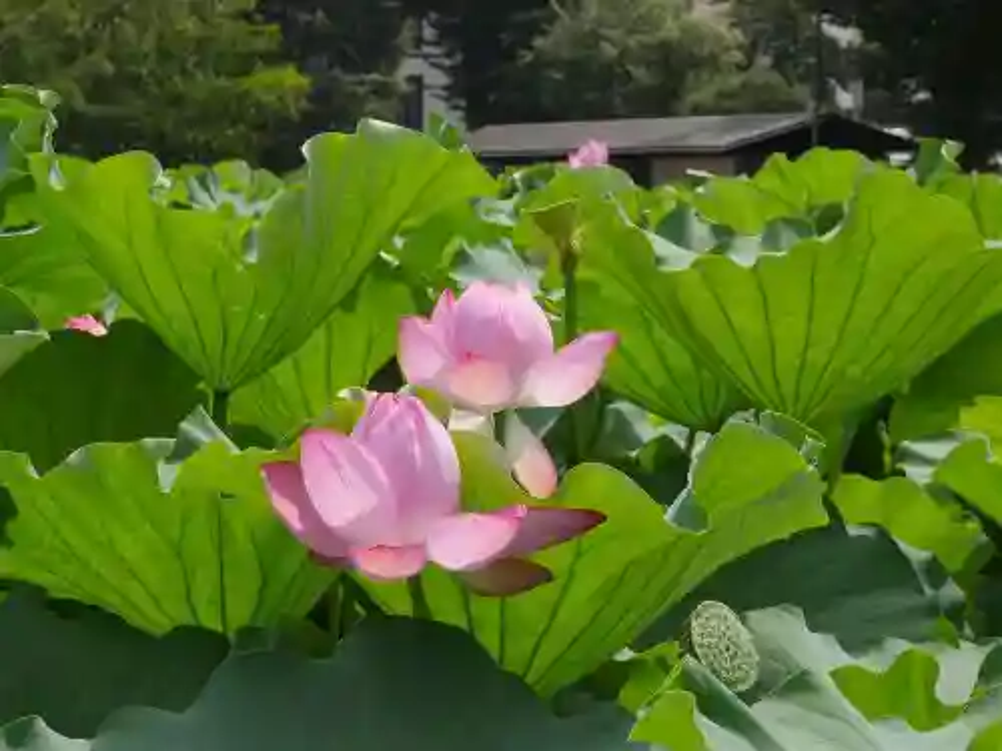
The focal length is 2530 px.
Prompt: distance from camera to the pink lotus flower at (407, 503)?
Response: 6.0ft.

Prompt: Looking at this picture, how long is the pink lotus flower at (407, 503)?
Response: Roughly 0.8ft at its longest.

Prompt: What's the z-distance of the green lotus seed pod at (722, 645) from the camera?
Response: 6.5ft, roughly.

